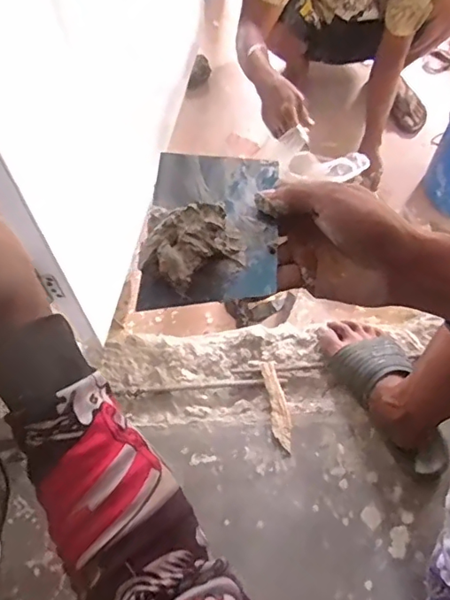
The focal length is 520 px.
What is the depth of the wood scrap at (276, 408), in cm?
87.3
